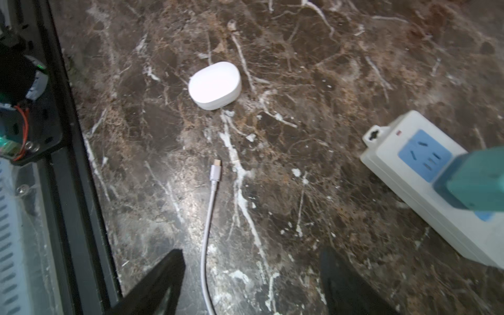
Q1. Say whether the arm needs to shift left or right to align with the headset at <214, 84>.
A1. Left

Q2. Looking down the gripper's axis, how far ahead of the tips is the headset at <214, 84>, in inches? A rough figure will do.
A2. 6 inches

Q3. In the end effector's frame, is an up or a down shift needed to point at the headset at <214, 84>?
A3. Up

